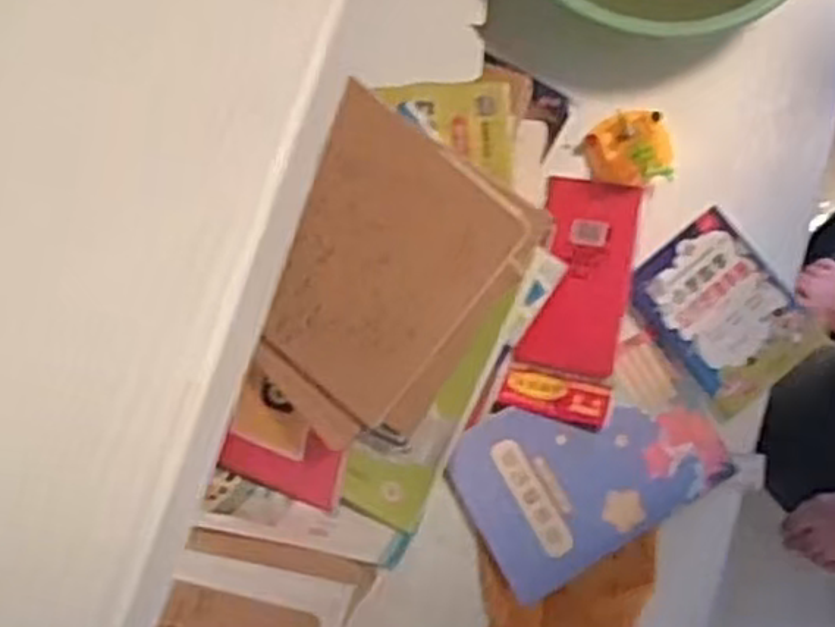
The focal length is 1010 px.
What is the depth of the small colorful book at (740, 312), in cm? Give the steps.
Opposite edges: (661, 246), (779, 380)
Real size ~ 15.1 cm
Size in pixels = sqrt((779 - 661)**2 + (380 - 246)**2) = 179 px
Depth = focal length * real size / size in pixels = 1010 * 15.1 / 179 = 85.2 cm
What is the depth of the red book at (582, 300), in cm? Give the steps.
Opposite edges: (598, 182), (549, 418)
Real size ~ 20.3 cm
Size in pixels = sqrt((598 - 549)**2 + (418 - 182)**2) = 241 px
Depth = focal length * real size / size in pixels = 1010 * 20.3 / 241 = 85.1 cm
